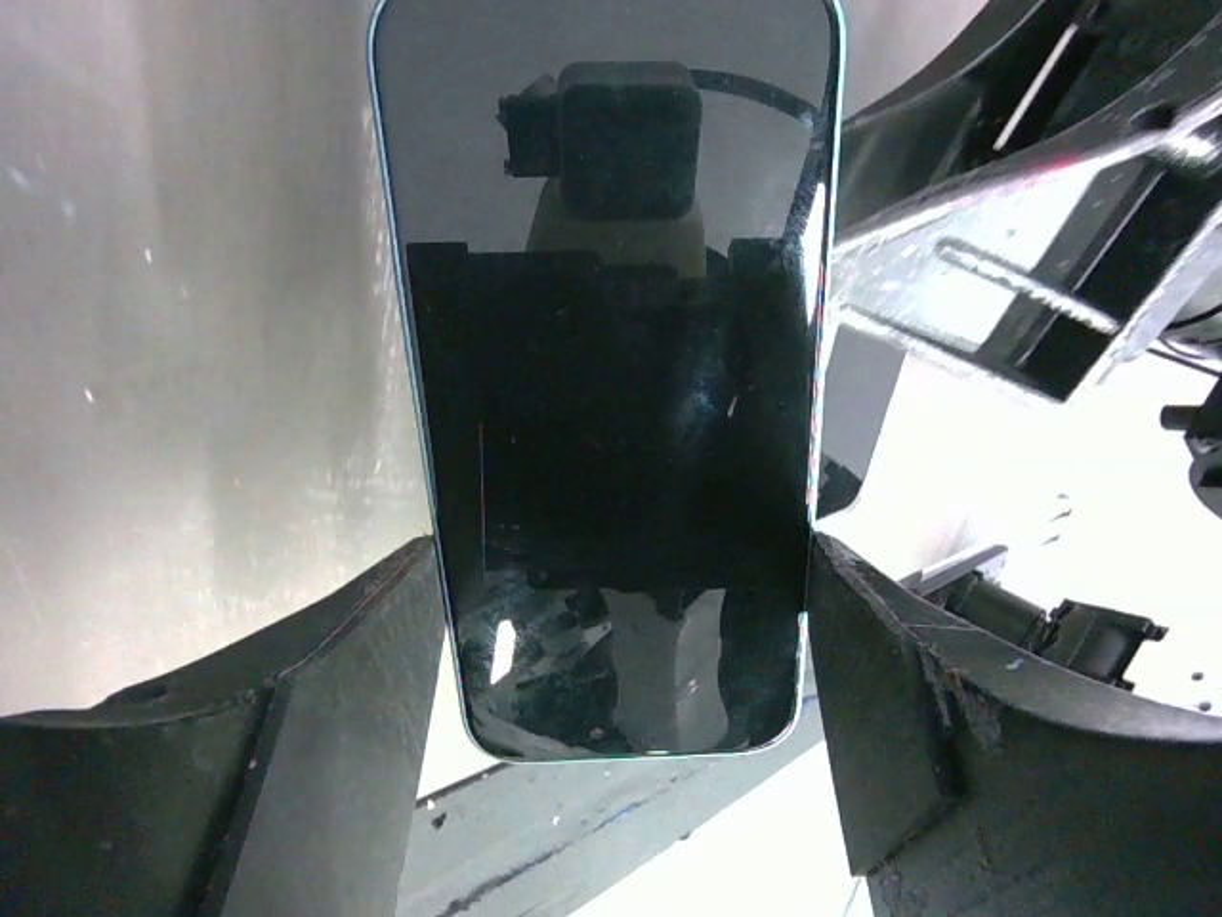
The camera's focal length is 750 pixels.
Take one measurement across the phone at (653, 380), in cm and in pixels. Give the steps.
Actual size ≈ 6.8 cm
Edges: (415, 380), (820, 380)
Apparent size = 820 − 415 = 405 px
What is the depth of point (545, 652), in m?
0.144
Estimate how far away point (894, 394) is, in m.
0.383
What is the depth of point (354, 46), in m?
0.146
